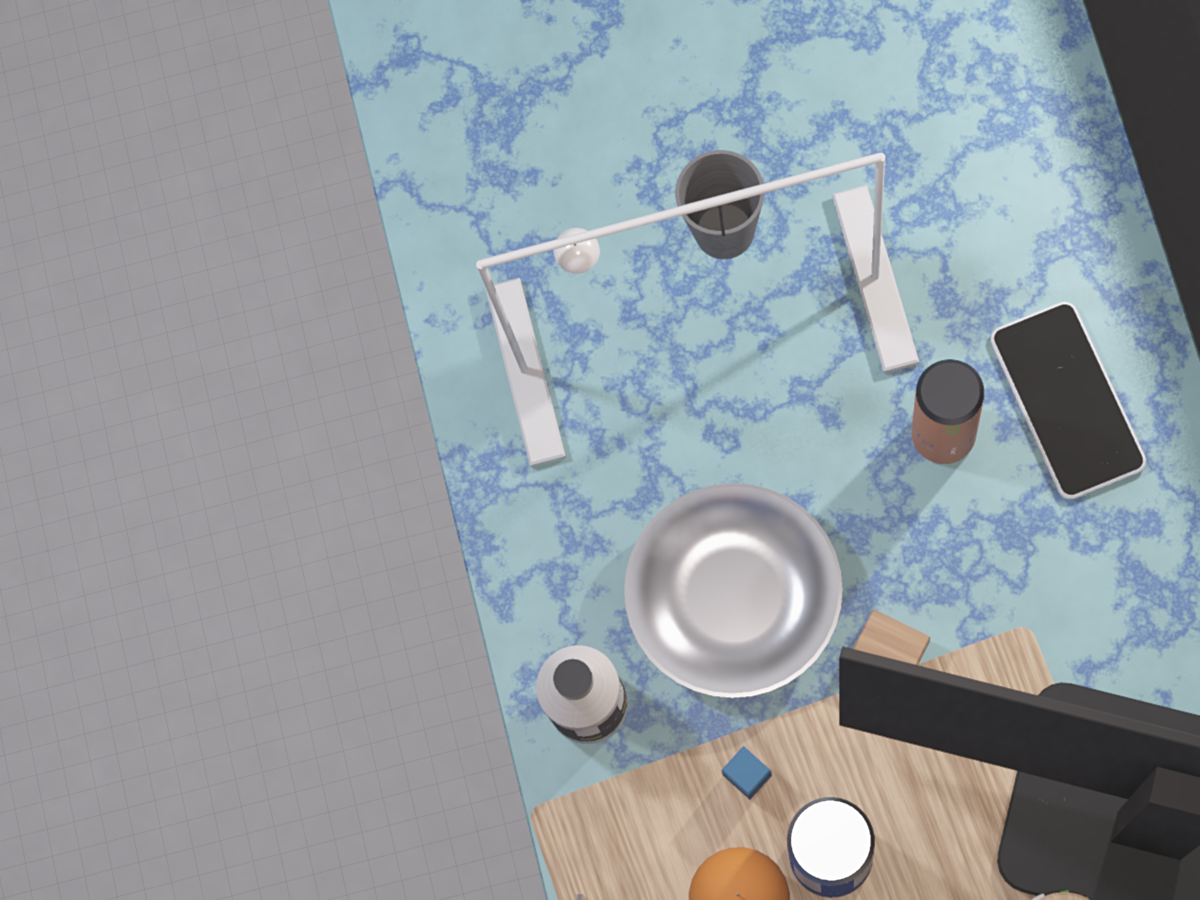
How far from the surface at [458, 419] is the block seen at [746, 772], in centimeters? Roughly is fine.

39

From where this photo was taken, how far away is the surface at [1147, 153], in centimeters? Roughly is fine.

273

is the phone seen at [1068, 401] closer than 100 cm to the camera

Nope

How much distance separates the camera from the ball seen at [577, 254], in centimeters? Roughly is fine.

196

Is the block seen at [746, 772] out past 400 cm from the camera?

Nope

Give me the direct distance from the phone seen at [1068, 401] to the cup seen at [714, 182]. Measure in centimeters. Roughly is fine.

35

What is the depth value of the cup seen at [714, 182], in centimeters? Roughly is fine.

208

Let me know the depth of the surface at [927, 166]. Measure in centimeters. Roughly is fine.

225

